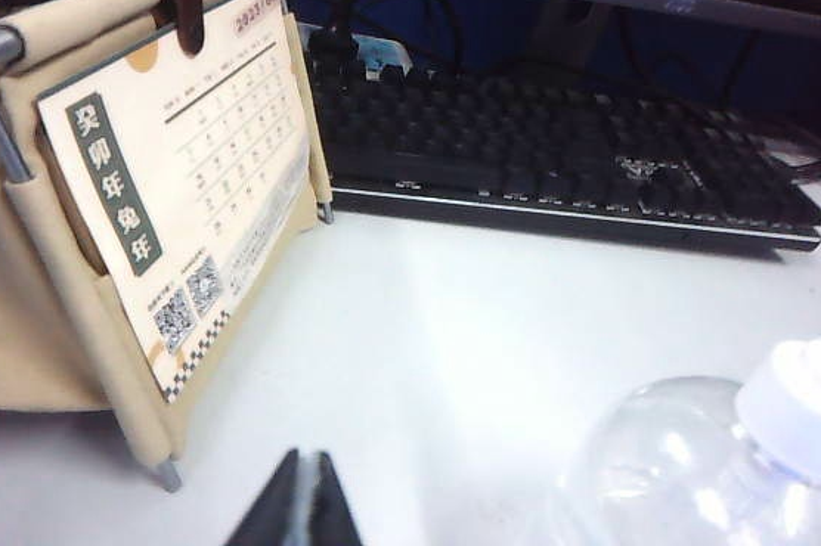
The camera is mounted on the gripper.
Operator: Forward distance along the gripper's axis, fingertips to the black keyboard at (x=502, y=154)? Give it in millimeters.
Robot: 332
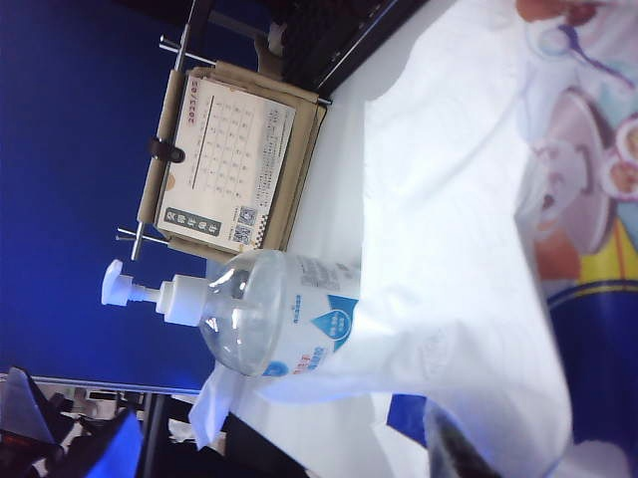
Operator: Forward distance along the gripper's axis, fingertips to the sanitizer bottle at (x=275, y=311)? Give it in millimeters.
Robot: 150
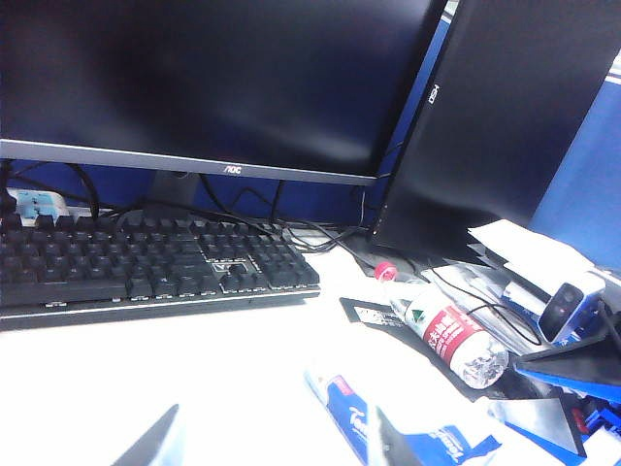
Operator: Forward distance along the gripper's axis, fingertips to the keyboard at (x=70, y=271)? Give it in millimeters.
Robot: 277
